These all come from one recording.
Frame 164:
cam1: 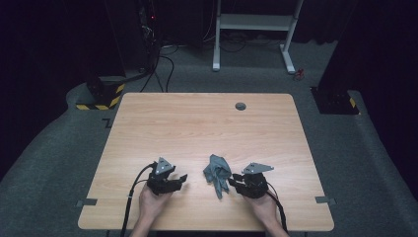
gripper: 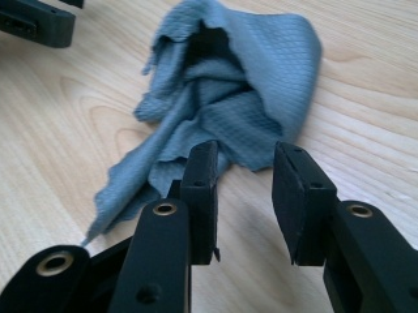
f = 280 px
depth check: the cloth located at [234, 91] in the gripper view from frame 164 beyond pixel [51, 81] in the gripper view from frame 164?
No
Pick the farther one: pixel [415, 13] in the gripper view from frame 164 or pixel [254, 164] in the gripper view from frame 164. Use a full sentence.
Checking pixel [415, 13] in the gripper view from frame 164 against pixel [254, 164] in the gripper view from frame 164, the farther from the camera turns out to be pixel [415, 13] in the gripper view from frame 164.
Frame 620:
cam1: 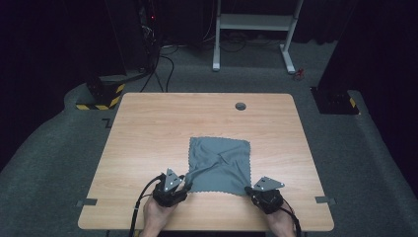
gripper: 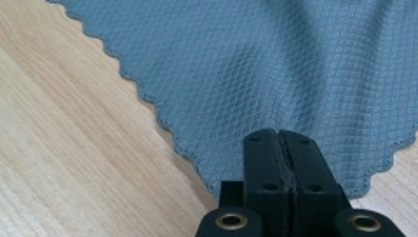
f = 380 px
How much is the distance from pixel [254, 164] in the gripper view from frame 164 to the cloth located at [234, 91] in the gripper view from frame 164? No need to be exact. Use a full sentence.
The 3D distance between pixel [254, 164] in the gripper view from frame 164 and the cloth located at [234, 91] in the gripper view from frame 164 comes to 4 centimeters.
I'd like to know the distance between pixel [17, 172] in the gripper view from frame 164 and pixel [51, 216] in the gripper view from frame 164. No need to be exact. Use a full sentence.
From pixel [17, 172] in the gripper view from frame 164 to pixel [51, 216] in the gripper view from frame 164 it is 4 centimeters.
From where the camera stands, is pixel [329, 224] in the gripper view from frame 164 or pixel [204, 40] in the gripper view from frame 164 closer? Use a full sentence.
Comparing pixel [329, 224] in the gripper view from frame 164 with pixel [204, 40] in the gripper view from frame 164, the nearer to the camera is pixel [329, 224] in the gripper view from frame 164.
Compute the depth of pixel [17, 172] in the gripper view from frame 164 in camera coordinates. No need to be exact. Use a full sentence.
The depth at pixel [17, 172] in the gripper view from frame 164 is 17 centimeters.
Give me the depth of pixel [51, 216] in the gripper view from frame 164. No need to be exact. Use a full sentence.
Pixel [51, 216] in the gripper view from frame 164 sits 15 centimeters from the camera.
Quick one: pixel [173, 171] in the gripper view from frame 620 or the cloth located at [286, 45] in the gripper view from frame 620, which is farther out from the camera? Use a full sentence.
Of the cloth located at [286, 45] in the gripper view from frame 620 and pixel [173, 171] in the gripper view from frame 620, the one sitting further away is the cloth located at [286, 45] in the gripper view from frame 620.
